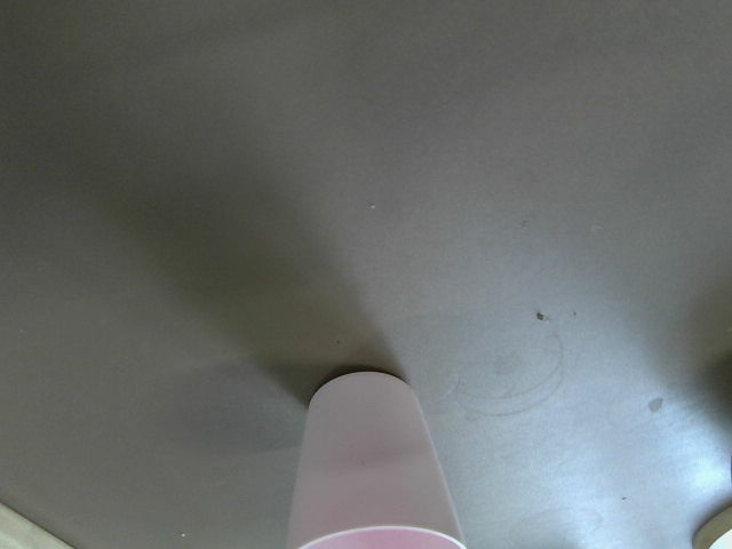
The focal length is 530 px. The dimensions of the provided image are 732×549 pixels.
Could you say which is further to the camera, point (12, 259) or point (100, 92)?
point (12, 259)

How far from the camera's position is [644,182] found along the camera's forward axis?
8.03 inches

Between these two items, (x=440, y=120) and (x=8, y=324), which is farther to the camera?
(x=8, y=324)

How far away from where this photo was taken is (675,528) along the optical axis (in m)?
0.409

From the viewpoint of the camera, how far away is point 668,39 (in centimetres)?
17.0

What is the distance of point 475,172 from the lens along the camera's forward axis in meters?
0.196

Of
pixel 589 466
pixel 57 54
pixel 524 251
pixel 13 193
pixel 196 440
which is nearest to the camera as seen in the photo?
pixel 57 54

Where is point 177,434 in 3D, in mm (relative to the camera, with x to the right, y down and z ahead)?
(-102, 87, 284)

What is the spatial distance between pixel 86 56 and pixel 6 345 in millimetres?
144

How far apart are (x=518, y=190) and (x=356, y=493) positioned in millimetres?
129

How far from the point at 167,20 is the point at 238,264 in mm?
93

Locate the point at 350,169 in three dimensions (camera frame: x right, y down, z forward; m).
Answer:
(-0.006, -0.037, 0.191)

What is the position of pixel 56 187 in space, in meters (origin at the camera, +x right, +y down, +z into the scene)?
(-0.110, -0.030, 0.187)

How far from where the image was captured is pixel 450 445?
0.310m

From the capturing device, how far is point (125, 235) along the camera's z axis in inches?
7.95

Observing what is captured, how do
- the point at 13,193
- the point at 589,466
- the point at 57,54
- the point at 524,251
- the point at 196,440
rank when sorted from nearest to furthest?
1. the point at 57,54
2. the point at 13,193
3. the point at 524,251
4. the point at 196,440
5. the point at 589,466

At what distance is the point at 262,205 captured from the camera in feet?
0.649

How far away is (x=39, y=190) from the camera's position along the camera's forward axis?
0.187 metres

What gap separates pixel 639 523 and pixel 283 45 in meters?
0.418

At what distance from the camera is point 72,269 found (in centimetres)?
21.0

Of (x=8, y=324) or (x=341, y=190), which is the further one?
(x=8, y=324)

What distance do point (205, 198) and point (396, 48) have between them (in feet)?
0.282

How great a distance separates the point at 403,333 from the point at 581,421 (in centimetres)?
13.4
